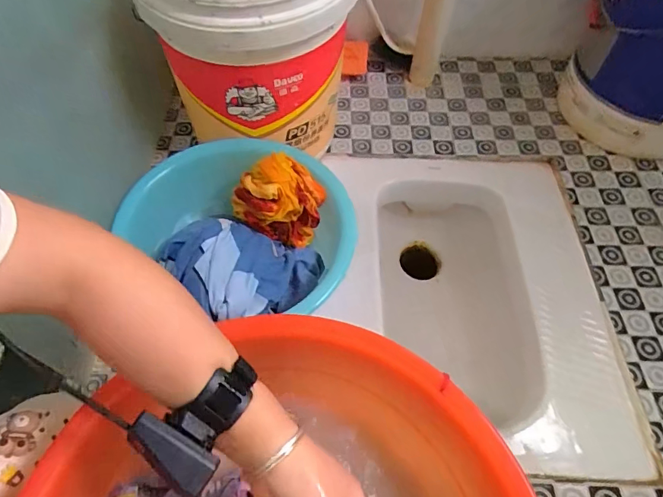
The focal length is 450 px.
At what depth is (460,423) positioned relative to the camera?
0.443m

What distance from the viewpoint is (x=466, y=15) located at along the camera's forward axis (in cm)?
89.3

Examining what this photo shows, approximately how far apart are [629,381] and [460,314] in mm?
286

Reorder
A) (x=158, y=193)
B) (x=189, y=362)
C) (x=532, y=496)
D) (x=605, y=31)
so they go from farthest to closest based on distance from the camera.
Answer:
1. (x=605, y=31)
2. (x=158, y=193)
3. (x=532, y=496)
4. (x=189, y=362)

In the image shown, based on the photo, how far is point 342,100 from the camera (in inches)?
35.30

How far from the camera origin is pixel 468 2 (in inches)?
34.07

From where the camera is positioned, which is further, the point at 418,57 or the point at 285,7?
the point at 418,57

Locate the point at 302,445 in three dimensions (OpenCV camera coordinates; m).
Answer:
(-0.022, 0.146, 0.332)

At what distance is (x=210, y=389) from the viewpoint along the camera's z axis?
31.9 cm

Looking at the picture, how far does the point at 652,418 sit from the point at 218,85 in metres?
0.698

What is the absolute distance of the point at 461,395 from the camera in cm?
43.4

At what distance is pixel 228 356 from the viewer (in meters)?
0.332

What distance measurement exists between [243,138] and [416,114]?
378 mm

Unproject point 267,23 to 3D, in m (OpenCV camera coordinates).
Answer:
(-0.072, -0.254, 0.501)

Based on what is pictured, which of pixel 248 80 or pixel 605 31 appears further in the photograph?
pixel 605 31

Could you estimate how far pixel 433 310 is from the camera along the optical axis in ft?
2.816

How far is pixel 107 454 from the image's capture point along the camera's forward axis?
446mm

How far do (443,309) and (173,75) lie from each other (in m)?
0.611

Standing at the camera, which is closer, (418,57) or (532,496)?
(532,496)

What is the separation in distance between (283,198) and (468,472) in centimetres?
37.3

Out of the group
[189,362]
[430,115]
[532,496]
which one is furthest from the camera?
[430,115]

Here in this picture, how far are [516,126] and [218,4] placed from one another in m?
0.590

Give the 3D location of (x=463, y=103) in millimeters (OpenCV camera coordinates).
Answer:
(252, -280, 884)
